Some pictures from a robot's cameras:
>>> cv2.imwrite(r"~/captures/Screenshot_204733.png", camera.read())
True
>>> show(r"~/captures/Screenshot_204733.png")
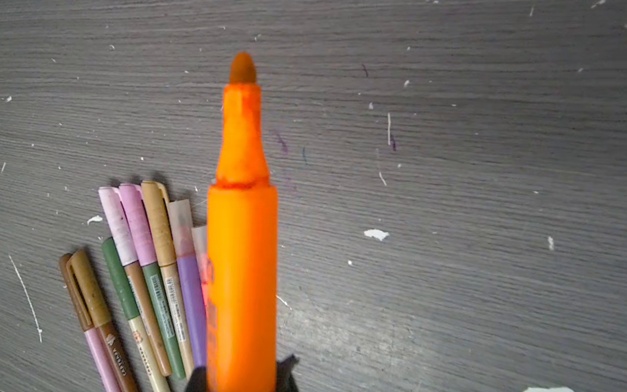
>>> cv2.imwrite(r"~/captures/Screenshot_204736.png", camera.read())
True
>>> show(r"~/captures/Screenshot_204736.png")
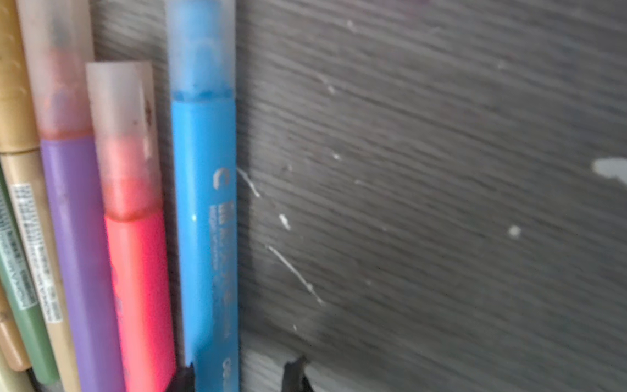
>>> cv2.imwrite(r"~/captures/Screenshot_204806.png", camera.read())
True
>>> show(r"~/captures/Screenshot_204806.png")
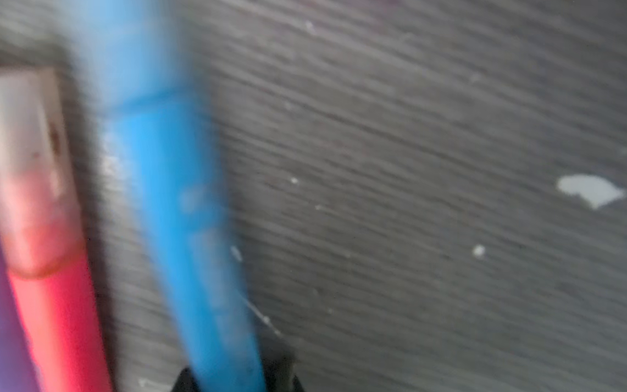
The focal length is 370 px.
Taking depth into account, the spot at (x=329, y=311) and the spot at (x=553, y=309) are 1.9 inches apart.
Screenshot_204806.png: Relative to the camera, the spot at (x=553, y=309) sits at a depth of 3.8 inches.
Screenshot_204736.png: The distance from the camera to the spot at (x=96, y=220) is 3.5 inches.
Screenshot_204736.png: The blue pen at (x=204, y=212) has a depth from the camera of 3.3 inches.
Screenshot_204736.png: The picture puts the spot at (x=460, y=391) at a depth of 4.3 inches.
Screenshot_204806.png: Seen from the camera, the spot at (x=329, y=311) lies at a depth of 3.6 inches.
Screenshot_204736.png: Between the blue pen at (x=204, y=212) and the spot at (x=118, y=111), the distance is 1.2 inches.
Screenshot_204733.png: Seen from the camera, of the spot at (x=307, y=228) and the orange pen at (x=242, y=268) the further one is the spot at (x=307, y=228).
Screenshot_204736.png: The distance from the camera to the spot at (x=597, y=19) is 3.1 inches.
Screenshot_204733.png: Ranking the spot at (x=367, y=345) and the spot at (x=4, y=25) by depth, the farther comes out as the spot at (x=4, y=25).
